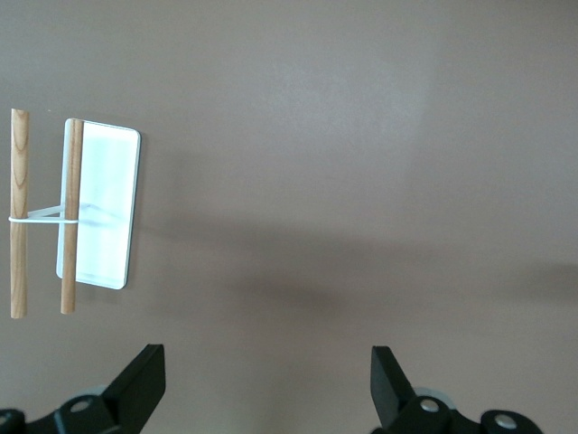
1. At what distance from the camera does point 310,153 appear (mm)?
approximately 486 mm
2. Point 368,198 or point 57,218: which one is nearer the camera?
point 57,218
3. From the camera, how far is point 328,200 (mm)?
approximately 496 mm
